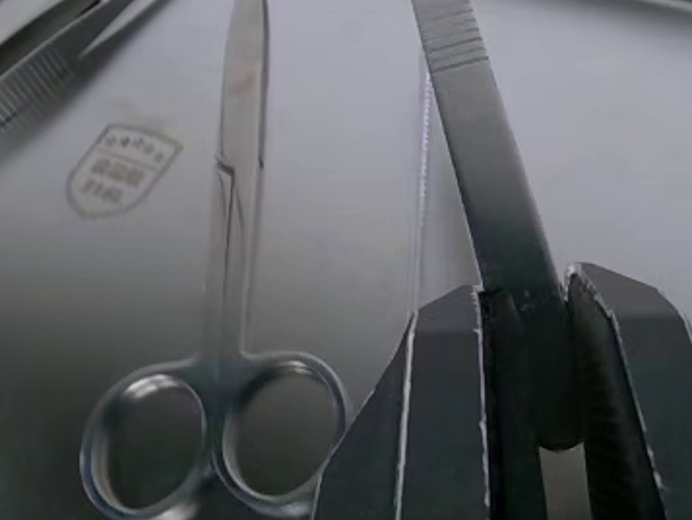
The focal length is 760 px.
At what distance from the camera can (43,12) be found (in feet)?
0.651

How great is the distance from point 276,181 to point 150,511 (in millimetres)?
68

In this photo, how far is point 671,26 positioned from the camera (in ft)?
0.496

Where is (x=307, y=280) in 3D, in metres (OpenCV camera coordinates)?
(-0.007, 0.004, 0.143)

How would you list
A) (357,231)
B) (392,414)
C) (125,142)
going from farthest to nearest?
(125,142) → (357,231) → (392,414)

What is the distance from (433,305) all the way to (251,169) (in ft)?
0.276

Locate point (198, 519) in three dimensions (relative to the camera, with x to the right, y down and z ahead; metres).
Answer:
(-0.022, 0.040, 0.122)

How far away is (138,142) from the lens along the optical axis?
0.174m

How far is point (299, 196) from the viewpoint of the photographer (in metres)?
0.155

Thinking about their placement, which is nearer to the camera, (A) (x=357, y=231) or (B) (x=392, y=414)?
(B) (x=392, y=414)

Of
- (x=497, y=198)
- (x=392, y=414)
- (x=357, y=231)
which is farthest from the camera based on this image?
(x=357, y=231)

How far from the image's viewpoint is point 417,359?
74 millimetres

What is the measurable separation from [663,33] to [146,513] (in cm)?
13.3

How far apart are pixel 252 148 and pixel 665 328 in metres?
0.109

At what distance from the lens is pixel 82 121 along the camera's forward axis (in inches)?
7.14

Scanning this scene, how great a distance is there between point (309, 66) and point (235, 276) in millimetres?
56

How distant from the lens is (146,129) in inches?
6.91

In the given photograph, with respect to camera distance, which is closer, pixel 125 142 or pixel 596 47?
pixel 596 47

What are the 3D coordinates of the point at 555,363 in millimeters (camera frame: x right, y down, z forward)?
(25, 12, 87)

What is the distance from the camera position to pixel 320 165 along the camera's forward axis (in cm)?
15.9

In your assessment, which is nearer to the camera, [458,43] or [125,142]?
[458,43]

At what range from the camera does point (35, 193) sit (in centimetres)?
17.1

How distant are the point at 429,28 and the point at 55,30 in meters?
0.115
